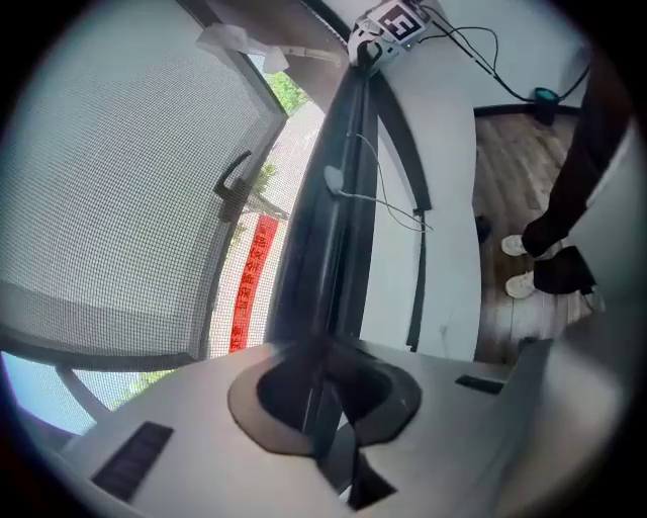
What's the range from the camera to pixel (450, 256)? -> ~702 millimetres.
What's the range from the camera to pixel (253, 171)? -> ~362 millimetres.
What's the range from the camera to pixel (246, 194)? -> ~351 millimetres.
